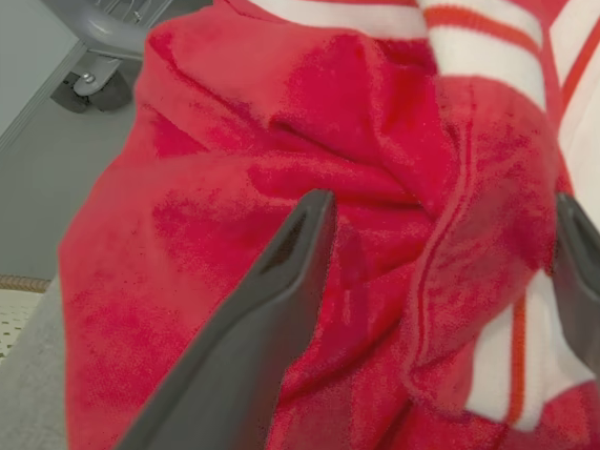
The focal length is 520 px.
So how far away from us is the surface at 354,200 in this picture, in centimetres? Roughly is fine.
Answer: about 12 cm
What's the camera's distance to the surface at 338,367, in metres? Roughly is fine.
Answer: about 0.11 m
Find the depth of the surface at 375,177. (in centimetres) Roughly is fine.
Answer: about 12 cm
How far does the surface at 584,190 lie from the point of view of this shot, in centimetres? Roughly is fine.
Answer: about 11 cm
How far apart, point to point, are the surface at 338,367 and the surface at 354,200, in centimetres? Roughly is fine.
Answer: about 4 cm
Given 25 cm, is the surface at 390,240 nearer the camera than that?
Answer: yes
